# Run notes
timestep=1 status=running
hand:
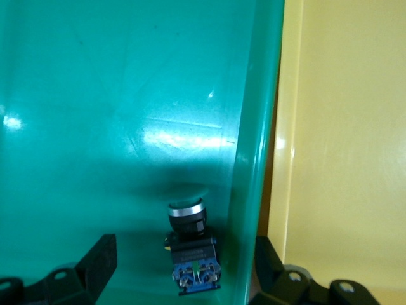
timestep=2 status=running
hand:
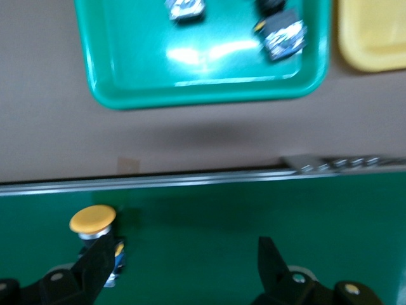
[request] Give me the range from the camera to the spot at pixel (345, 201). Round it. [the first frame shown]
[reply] Approximately 0.21 m
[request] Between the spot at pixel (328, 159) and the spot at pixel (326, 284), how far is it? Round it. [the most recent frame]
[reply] Approximately 0.13 m
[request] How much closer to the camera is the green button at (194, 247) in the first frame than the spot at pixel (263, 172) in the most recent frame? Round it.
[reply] 0.06 m
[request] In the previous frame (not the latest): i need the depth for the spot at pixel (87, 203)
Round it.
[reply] Approximately 0.21 m
